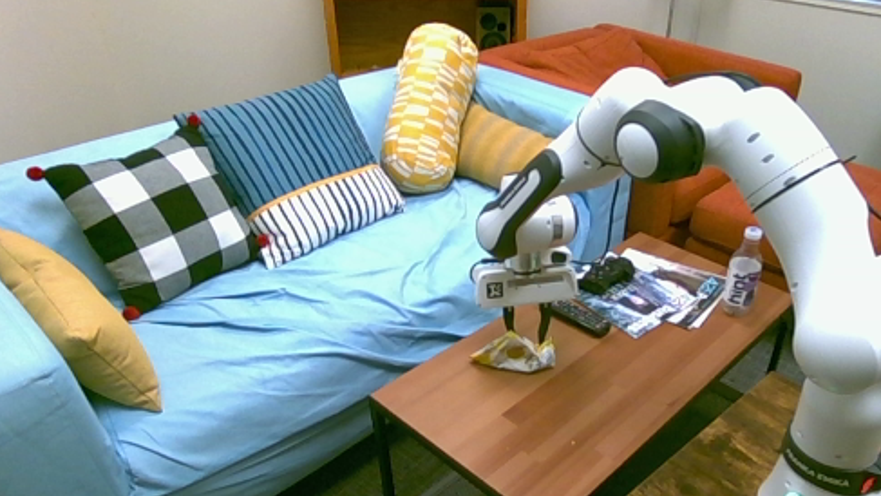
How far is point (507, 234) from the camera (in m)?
1.166
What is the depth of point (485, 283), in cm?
135.1
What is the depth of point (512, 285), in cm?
136.5
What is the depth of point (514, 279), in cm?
136.2
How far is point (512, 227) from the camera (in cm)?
115.3
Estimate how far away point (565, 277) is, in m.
1.375
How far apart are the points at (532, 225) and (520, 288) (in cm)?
20.0
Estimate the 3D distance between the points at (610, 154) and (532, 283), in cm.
40.3
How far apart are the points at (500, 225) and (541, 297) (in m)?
0.251
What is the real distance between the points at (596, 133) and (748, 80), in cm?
21.0
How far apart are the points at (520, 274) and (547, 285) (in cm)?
6.2
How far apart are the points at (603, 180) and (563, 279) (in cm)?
33.9
